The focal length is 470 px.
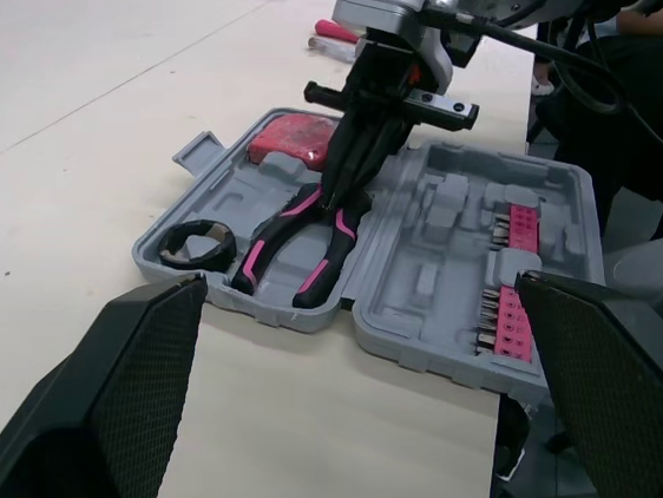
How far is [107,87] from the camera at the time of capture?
0.455 meters

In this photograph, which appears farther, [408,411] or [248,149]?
[248,149]

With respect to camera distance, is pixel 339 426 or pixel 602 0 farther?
pixel 602 0

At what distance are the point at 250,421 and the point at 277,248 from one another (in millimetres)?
103

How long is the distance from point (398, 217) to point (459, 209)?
0.142ft

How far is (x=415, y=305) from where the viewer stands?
0.830 feet

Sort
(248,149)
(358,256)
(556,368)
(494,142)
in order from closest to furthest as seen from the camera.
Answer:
(556,368) → (358,256) → (248,149) → (494,142)

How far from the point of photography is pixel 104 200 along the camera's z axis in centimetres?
32.2

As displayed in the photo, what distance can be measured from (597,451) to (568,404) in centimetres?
1.1

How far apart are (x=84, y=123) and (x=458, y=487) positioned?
399 mm

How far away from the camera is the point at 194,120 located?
1.342 feet

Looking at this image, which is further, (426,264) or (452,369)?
(426,264)

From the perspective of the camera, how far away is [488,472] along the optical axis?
193mm

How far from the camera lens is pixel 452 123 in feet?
0.875

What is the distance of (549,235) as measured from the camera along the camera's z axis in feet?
0.932

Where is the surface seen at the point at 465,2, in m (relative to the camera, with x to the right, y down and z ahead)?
(0.077, -0.142, 0.269)

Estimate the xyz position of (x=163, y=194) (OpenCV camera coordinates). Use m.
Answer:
(-0.120, -0.039, 0.330)

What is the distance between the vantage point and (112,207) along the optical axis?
31.7 cm

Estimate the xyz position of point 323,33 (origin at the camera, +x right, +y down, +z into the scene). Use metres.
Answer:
(-0.011, -0.270, 0.583)

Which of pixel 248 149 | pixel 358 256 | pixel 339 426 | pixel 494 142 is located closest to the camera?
pixel 339 426

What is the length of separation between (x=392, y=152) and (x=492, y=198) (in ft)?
0.241

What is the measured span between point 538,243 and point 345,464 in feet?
0.564

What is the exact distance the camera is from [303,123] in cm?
34.7
